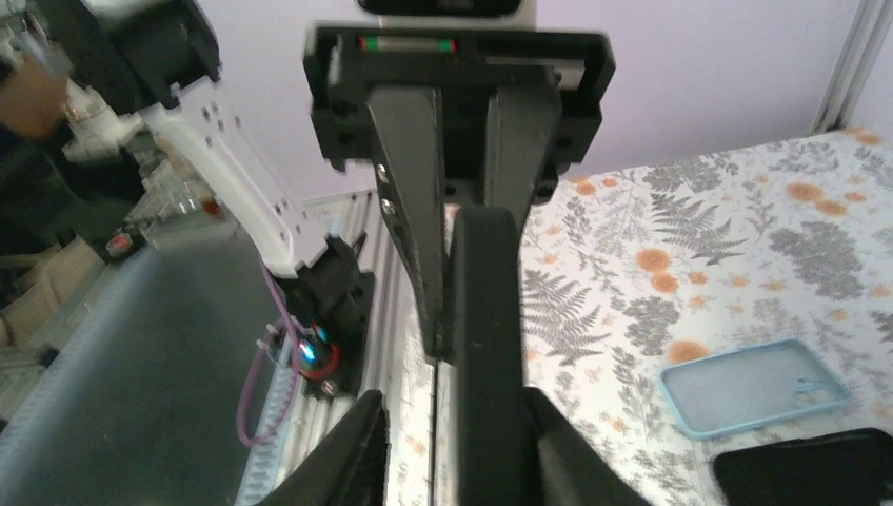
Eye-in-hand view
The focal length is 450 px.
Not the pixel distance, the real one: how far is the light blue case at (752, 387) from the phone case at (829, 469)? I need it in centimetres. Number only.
8.3

